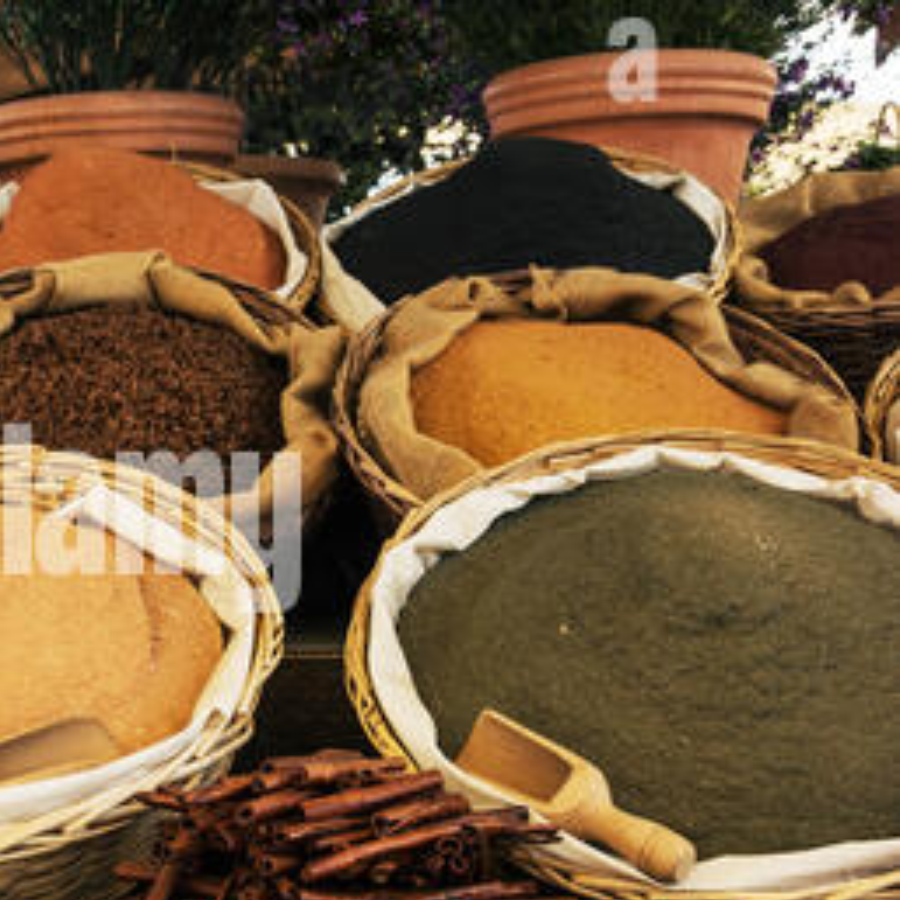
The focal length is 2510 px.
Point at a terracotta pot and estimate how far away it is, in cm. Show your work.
Position in the image: (663, 124)
Edge pixels: (485, 96), (765, 117)
Size in the image = √((765 - 485)² + (117 - 96)²) = 281 px
Real size ≈ 32.9 cm
Distance = focal length × real size / size in the image = 2510 × 32.9 / 281 = 293.9 cm
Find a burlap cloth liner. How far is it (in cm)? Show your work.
Position in the image: (562, 306)
Edge pixels: (369, 369), (828, 390)
Size in the image = √((828 - 369)² + (390 - 369)²) = 459 px
Real size ≈ 44.4 cm
Distance = focal length × real size / size in the image = 2510 × 44.4 / 459 = 242.8 cm
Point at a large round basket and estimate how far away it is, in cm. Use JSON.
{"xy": [5, 856], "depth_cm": 187.7}
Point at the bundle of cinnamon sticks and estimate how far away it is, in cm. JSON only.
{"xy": [334, 866], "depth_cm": 178.8}
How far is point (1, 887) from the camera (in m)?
1.921
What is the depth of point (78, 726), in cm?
195.6
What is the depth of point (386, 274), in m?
2.690
